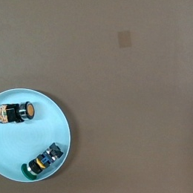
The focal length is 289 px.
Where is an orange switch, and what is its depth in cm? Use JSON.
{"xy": [14, 113], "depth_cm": 53.5}
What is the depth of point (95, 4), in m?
0.53
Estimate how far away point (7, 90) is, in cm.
56.2
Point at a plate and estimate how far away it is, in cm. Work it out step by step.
Pixel: (2, 145)
Opposite edges: (23, 88), (23, 182)
Size in the image = 182 - 88 = 94 px
True size ≈ 18.4 cm
Depth = focal length · true size / size in the image = 289 · 18.4 / 94 = 56.6 cm
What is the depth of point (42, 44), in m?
0.54
